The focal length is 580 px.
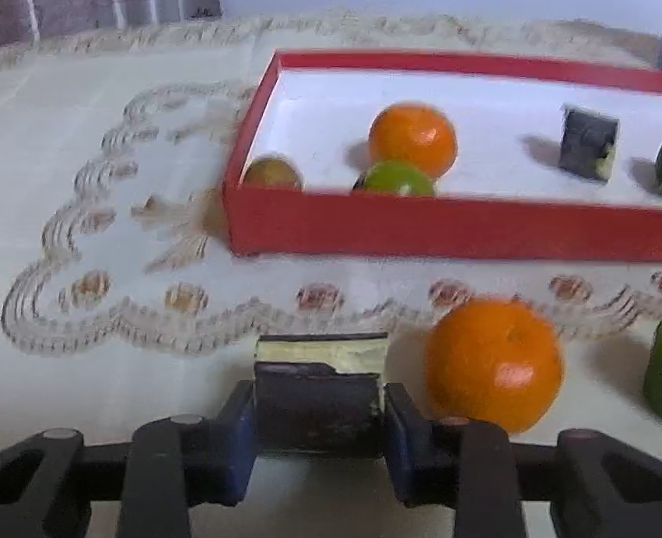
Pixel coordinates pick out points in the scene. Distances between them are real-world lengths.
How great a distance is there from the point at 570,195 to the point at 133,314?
21.8 cm

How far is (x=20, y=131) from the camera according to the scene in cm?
35.5

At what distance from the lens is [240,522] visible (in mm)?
145

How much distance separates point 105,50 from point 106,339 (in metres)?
0.401

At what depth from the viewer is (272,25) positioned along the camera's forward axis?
54.1 centimetres

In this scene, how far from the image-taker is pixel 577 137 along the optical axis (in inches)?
11.00

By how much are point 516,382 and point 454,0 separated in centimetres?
108.2

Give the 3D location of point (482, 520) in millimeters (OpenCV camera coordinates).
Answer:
(20, 33, 70)

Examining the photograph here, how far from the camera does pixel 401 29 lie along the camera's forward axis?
1.773ft

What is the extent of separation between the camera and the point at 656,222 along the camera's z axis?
0.218 metres

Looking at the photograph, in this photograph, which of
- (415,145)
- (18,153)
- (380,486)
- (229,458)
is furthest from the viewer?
(18,153)

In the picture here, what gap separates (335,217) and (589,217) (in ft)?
0.339

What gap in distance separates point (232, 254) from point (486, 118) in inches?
7.73

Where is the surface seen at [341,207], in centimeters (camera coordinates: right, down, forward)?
(0.4, -2.4, 22.3)

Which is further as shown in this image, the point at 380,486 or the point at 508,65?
the point at 508,65

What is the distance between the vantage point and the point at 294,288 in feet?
0.740

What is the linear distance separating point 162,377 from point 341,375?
0.078 meters

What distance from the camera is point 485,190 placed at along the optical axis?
0.927 ft

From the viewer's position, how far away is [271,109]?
333 millimetres

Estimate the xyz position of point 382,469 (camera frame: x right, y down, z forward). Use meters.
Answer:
(0.015, 0.057, 0.159)

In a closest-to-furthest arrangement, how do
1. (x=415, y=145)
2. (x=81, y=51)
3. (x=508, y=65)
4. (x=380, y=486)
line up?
(x=380, y=486)
(x=415, y=145)
(x=508, y=65)
(x=81, y=51)

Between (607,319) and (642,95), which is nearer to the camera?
(607,319)

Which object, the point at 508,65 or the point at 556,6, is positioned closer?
the point at 508,65
